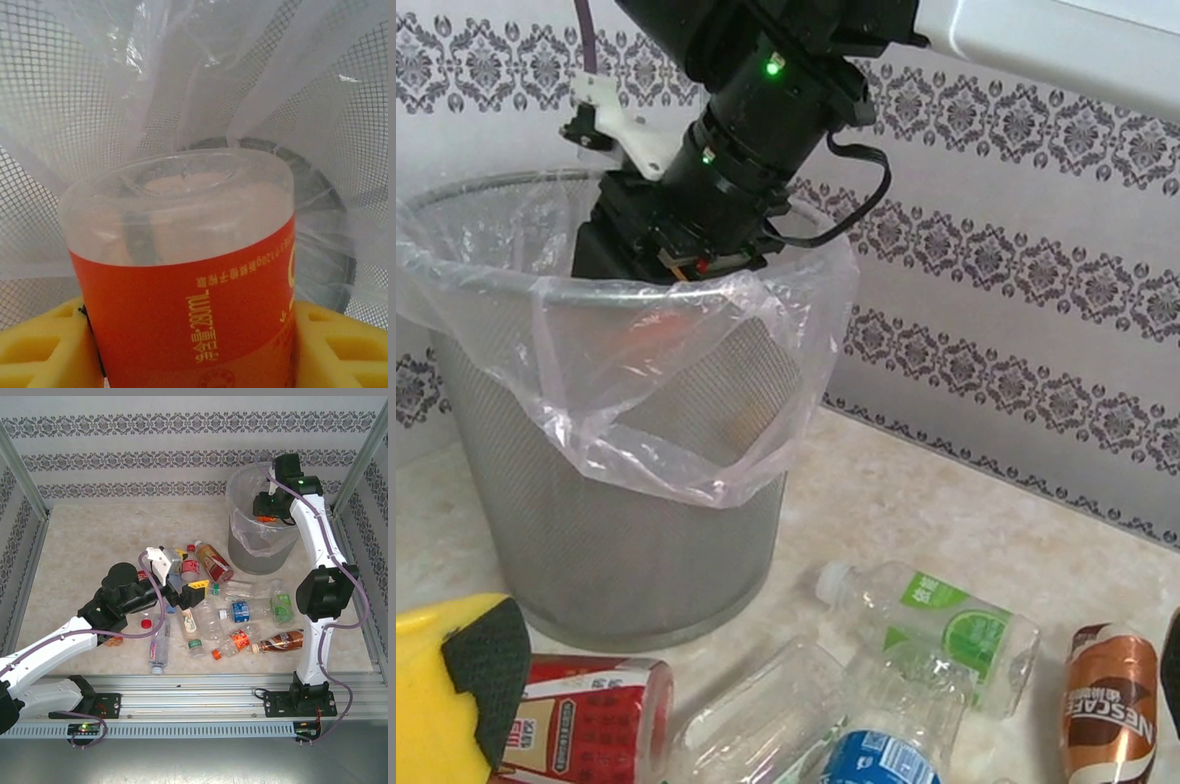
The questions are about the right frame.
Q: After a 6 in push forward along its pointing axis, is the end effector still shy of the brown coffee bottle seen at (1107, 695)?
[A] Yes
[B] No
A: [A]
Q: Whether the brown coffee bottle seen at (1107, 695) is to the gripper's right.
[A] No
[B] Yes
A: [B]
